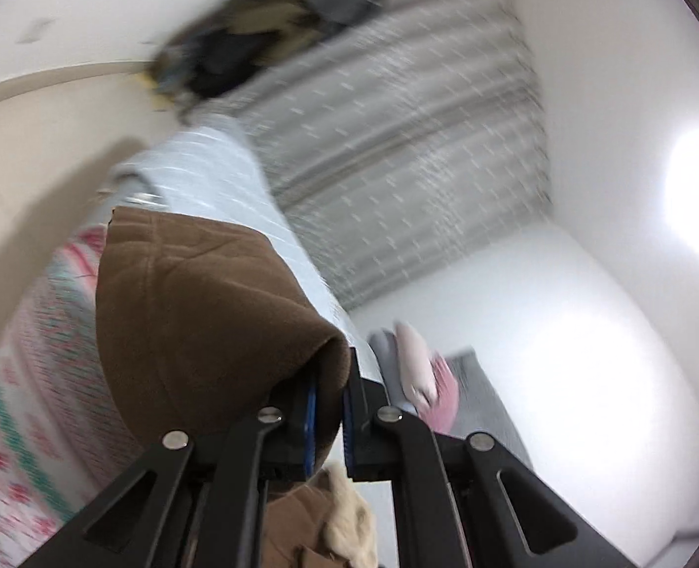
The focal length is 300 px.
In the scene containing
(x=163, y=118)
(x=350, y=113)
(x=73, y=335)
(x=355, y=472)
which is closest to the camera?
(x=355, y=472)

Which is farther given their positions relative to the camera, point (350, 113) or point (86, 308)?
point (350, 113)

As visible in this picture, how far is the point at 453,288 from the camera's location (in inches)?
104.96

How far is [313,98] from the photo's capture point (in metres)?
1.54

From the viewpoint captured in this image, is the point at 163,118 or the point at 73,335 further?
the point at 163,118

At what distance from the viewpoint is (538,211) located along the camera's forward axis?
275.5 cm

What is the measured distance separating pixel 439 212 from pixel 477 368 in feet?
4.12

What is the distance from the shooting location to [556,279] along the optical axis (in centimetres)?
238.5

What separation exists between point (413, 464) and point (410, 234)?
2432mm

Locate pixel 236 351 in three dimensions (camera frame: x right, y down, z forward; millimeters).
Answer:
(-37, 22, 93)

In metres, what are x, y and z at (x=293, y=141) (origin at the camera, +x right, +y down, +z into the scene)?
(-0.327, -0.865, 1.671)

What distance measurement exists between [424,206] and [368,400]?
235.9 centimetres

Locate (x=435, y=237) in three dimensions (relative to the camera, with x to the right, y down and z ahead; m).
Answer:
(0.742, -0.398, 2.505)

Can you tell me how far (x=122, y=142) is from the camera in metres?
0.84

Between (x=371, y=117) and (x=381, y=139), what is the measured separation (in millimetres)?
176

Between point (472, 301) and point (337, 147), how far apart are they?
1699 mm

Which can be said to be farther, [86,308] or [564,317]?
[564,317]

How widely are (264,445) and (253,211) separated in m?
0.72

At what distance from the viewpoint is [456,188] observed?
2.26 metres

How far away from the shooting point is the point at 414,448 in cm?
6.1

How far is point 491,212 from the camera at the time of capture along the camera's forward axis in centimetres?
253.2

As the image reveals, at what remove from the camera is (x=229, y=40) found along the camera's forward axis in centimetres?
98.7

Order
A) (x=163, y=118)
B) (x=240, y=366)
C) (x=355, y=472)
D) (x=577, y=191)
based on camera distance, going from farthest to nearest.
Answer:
1. (x=577, y=191)
2. (x=163, y=118)
3. (x=240, y=366)
4. (x=355, y=472)
